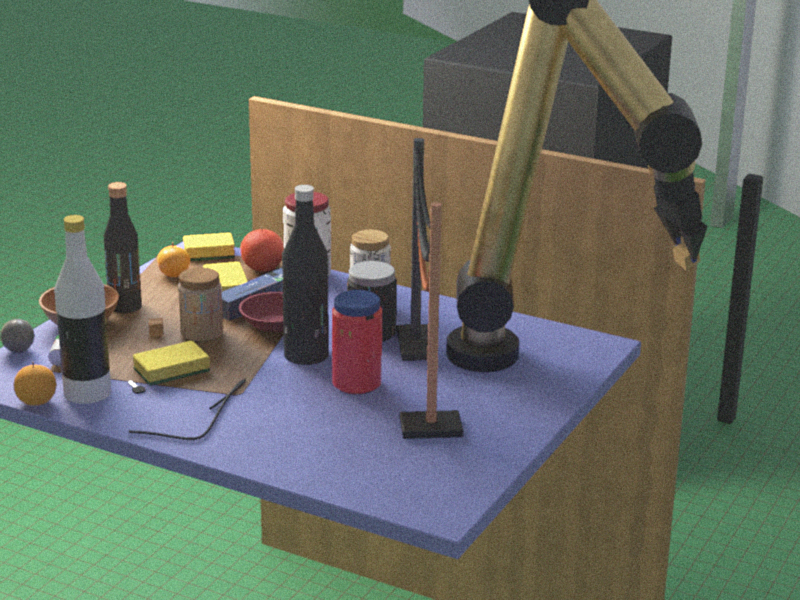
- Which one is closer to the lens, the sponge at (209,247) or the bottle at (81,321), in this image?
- The bottle is nearer.
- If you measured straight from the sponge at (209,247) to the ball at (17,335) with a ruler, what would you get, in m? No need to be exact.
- Close to 0.5 metres.
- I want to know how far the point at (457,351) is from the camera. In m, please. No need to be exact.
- Maybe 2.7 metres.
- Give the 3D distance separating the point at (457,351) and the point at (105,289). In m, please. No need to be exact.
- 0.6 metres or so.
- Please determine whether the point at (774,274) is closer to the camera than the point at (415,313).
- no
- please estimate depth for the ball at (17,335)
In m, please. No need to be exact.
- It's 2.7 metres away.
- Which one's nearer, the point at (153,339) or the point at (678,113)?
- The point at (678,113), by the look of it.
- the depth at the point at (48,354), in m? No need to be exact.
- The depth is 2.7 metres.
